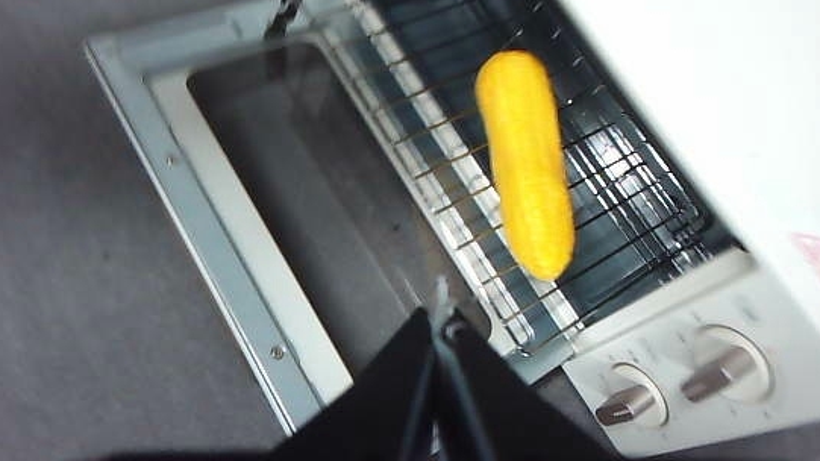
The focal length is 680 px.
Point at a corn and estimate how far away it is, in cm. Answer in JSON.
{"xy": [526, 163], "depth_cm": 36.5}
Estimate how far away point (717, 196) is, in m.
0.27
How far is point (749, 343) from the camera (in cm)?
28.3
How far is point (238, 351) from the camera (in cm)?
38.6
